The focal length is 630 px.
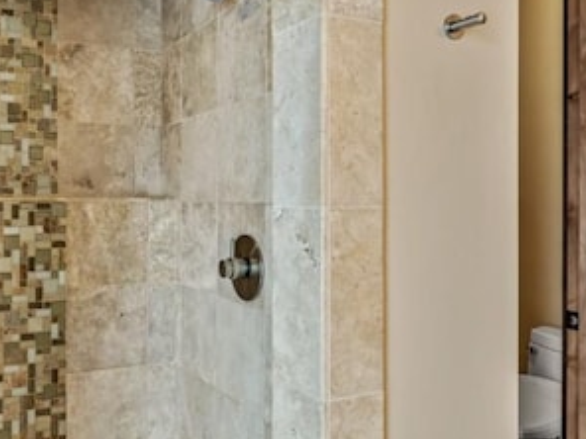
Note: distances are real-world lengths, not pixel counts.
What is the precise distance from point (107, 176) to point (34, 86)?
18.6 inches

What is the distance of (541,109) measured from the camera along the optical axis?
10.5 feet

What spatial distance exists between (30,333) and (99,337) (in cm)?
28

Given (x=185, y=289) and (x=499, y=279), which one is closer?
(x=499, y=279)

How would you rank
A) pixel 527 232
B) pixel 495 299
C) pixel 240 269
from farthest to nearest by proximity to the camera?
pixel 527 232, pixel 240 269, pixel 495 299

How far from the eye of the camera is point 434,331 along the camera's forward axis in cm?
136

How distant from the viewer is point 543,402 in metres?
2.75

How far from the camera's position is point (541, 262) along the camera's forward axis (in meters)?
3.23

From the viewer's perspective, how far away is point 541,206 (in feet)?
10.6

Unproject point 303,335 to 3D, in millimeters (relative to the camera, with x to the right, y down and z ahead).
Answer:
(14, 225, 1245)

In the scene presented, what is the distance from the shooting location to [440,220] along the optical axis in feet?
4.49

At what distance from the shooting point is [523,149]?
10.8 ft

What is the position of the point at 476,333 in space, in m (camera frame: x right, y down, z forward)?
(0.38, 0.24, 1.43)

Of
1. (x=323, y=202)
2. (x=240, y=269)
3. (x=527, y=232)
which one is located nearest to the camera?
(x=323, y=202)

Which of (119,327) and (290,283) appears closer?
(290,283)

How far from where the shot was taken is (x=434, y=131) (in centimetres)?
136

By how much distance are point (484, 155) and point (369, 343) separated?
1.63ft

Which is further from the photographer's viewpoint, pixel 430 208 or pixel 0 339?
pixel 0 339

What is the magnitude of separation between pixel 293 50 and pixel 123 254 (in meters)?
1.50

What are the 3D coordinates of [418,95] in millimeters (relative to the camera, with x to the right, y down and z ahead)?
(245, -252, 1328)

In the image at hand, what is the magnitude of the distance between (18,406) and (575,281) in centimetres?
200

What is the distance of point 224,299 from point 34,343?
0.78 meters

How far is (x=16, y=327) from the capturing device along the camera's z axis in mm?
2275
